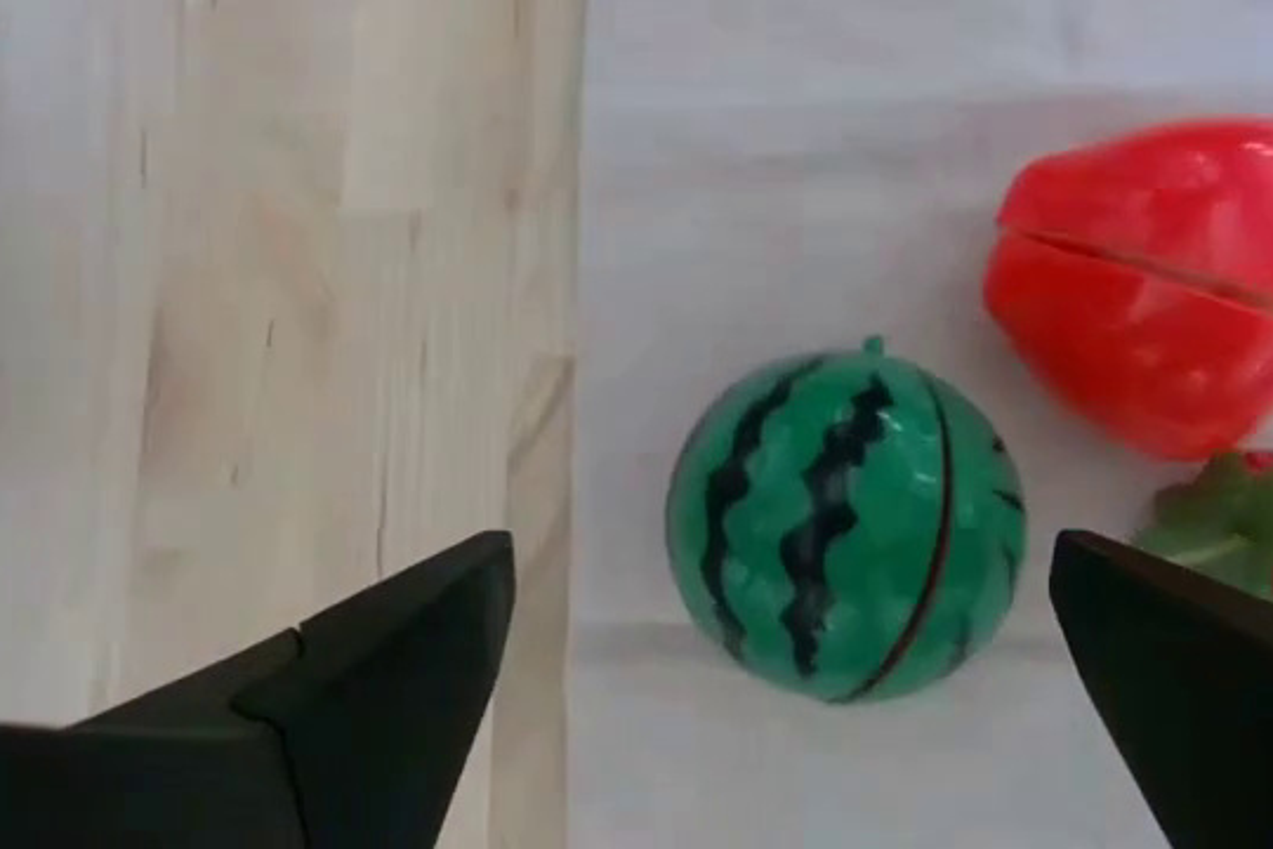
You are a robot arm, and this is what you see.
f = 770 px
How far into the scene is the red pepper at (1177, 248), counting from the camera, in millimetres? 123 millimetres
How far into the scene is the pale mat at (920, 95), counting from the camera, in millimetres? 175 millimetres
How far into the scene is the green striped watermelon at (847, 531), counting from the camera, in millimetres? 111 millimetres
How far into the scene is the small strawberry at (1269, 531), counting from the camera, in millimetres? 138 millimetres
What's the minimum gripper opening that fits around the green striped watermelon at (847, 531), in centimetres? 6.0 centimetres
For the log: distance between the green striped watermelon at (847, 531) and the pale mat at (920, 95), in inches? 4.6 inches
